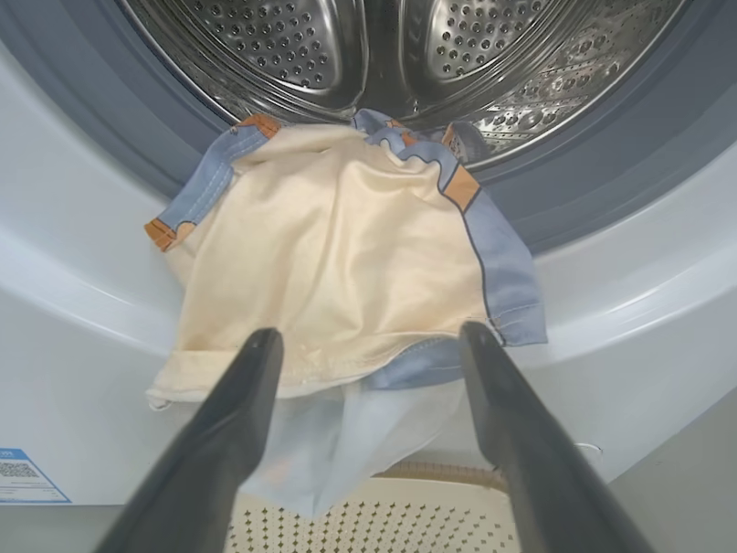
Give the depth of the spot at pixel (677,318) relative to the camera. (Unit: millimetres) Roughly 257 millimetres.
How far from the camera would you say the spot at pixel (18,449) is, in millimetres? Roughly 305 millimetres from the viewpoint.
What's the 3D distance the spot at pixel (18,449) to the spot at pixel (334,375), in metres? Around 0.261 metres, point to point.
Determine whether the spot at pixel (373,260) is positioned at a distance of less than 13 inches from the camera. Yep.
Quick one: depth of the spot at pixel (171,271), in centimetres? I'd estimate 22.1 centimetres.
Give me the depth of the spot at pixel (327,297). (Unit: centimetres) Estimated at 18.5 centimetres.
